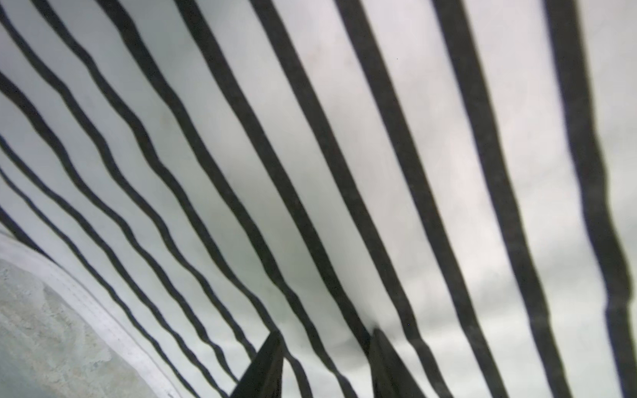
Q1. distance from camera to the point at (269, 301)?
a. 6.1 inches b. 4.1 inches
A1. b

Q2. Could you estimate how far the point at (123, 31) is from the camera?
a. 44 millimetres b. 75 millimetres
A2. b

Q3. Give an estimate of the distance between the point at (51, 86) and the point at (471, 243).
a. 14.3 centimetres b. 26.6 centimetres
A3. a

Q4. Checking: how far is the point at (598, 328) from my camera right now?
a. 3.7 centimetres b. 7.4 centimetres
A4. b

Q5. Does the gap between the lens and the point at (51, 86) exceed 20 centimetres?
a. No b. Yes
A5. a

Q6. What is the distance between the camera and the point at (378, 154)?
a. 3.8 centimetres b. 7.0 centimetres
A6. b

